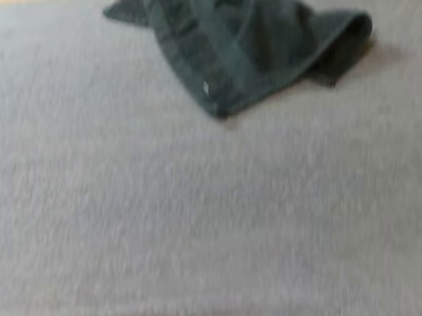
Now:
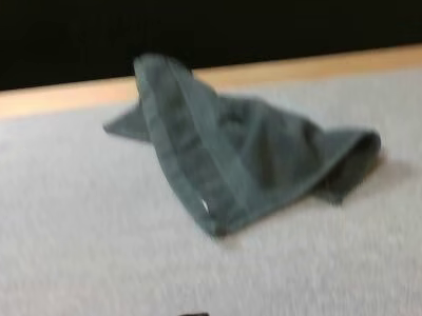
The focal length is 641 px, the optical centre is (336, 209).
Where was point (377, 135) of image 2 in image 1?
[368, 17]
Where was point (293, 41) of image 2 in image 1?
out of view
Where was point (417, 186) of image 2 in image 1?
[406, 69]
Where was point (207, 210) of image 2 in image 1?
[207, 92]
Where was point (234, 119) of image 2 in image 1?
[230, 2]
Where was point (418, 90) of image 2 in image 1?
out of view
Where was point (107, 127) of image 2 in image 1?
[106, 13]
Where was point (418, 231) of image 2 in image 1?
[406, 111]
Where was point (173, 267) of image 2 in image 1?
[179, 145]
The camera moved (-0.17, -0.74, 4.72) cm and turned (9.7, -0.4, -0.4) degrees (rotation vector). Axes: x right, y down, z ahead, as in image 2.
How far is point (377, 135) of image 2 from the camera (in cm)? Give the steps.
In image 1: (368, 17)
Lens distortion: small
With the camera's turn undone = (368, 17) rotated by (-9.7, 0.4, 0.4) degrees = (372, 131)
Shift in x = 372 - 377 = -5 px, too small to triangulate
Depth by eye ≈ 58.9 cm
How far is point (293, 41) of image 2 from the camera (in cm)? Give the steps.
In image 1: out of view, so can't triangulate
Depth by eye ≈ 111.2 cm
